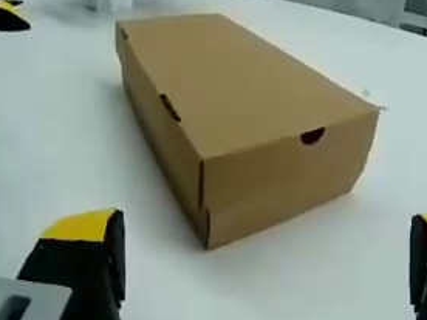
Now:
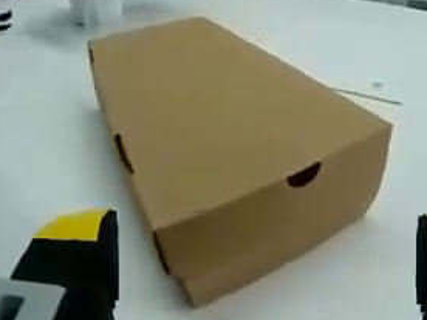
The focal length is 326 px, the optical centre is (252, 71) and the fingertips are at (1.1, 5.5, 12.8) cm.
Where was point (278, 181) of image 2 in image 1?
[293, 136]
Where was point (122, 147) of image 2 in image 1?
[169, 103]
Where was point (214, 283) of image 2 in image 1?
[232, 223]
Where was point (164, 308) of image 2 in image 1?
[182, 247]
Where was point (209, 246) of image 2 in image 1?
[236, 184]
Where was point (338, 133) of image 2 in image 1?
[335, 110]
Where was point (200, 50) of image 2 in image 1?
[220, 38]
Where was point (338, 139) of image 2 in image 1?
[336, 114]
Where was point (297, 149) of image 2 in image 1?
[306, 117]
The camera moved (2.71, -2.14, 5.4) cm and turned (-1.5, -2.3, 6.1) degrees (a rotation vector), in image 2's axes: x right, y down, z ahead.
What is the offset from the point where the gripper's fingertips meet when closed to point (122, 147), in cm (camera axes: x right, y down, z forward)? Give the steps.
In image 1: (169, 103)
Lens distortion: too large to triangulate
Depth by eye ≈ 17.6 cm
Right of the camera ≈ -7.5 cm
Down from the camera ≈ 4.5 cm
From the fingertips = (right, down, depth) − fingertips = (-7.5, 4.5, 17.6) − (1.1, 5.5, 12.8) = (-8.6, -1.0, 4.8) cm
If I closed now, would that point be between the fingertips? no
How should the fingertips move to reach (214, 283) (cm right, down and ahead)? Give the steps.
In image 1: (232, 223)
Lens distortion: too large to triangulate
Depth by eye ≈ 16.2 cm
Right of the camera ≈ -2.2 cm
Down from the camera ≈ 12.6 cm
From the fingertips = (right, down, depth) − fingertips = (-2.2, 12.6, 16.2) − (1.1, 5.5, 12.8) = (-3.3, 7.1, 3.4) cm
If I closed now, would that point be between the fingertips? no
